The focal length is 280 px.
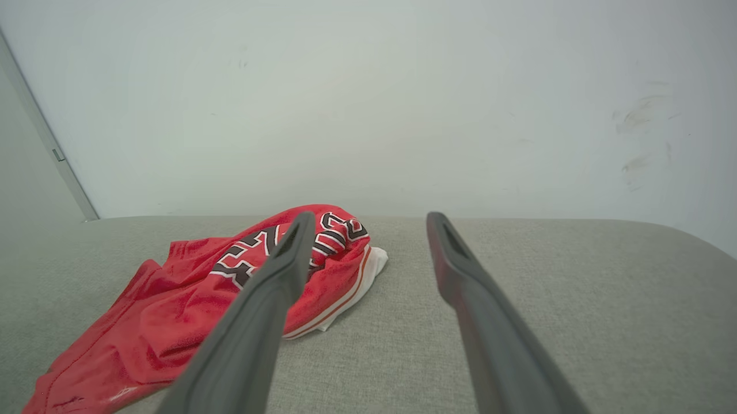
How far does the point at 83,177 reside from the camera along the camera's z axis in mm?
776

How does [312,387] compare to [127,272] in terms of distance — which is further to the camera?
[127,272]

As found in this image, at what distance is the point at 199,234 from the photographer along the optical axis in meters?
0.429

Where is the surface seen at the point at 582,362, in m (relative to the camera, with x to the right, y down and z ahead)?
(0.156, 0.115, 0.196)

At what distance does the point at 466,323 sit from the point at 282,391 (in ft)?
0.599

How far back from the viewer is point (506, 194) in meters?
0.571

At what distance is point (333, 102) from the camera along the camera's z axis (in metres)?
0.557

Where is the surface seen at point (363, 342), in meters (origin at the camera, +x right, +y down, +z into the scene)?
(-0.004, 0.112, 0.226)

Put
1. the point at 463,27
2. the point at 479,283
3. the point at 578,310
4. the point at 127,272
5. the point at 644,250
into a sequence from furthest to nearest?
the point at 463,27, the point at 127,272, the point at 644,250, the point at 578,310, the point at 479,283

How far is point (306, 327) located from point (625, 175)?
24.72 inches

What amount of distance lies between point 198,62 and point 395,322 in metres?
0.638

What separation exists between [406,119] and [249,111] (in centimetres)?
33.4

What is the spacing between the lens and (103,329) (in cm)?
25.1

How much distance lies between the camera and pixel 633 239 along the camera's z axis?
335 mm

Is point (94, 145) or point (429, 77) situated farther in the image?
point (94, 145)

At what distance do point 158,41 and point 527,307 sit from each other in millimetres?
794

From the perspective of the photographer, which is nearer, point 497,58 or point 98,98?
point 497,58

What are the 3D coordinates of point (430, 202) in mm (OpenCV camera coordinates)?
(135, -3, 609)

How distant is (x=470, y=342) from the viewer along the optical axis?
7.0 cm

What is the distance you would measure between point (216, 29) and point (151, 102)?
0.820ft

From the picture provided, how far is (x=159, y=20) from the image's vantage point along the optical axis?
0.549 metres

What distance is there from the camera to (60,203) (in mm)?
750

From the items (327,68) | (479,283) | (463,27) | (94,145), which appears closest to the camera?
(479,283)
